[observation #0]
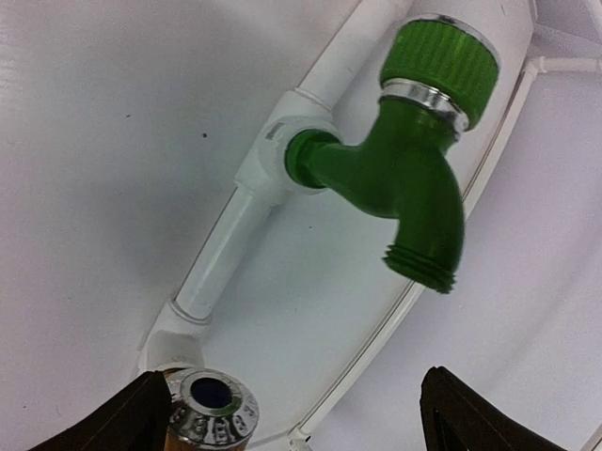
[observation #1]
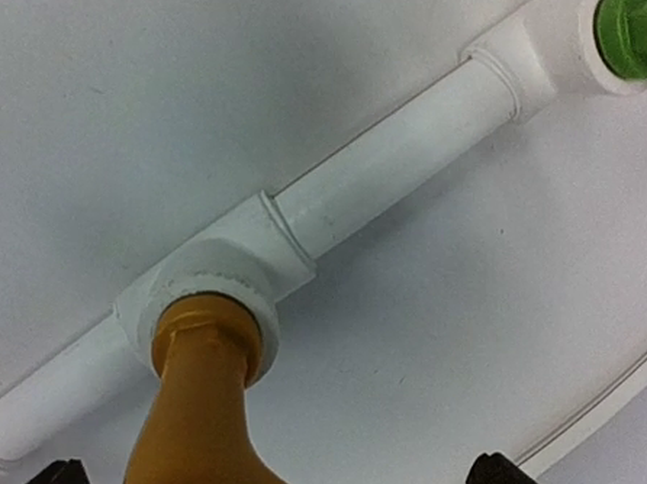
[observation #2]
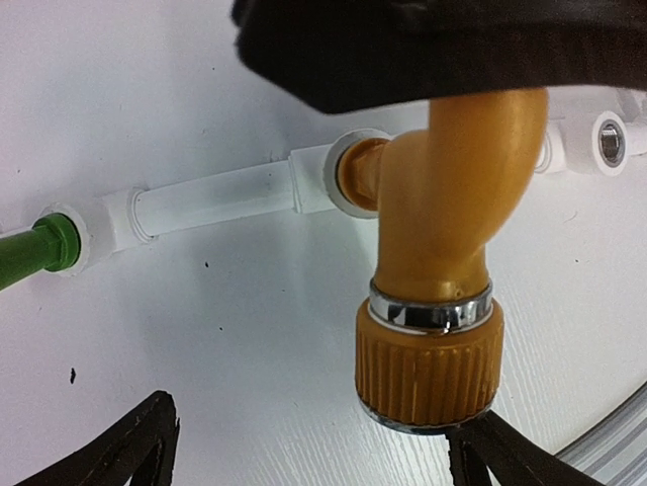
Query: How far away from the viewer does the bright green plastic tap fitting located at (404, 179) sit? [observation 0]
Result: About 8.1 centimetres
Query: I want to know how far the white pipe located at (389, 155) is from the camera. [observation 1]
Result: About 15.5 centimetres
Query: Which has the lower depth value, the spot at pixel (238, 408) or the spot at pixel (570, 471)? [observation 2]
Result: The spot at pixel (570, 471)
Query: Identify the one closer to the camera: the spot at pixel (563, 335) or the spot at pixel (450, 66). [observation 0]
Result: The spot at pixel (450, 66)
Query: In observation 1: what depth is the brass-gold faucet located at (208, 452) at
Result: About 8.3 centimetres
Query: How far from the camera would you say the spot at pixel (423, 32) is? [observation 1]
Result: About 16.4 centimetres
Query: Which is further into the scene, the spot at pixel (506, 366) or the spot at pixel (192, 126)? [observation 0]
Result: The spot at pixel (506, 366)
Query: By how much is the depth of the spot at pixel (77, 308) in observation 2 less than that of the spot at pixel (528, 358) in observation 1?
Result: 13.9 centimetres
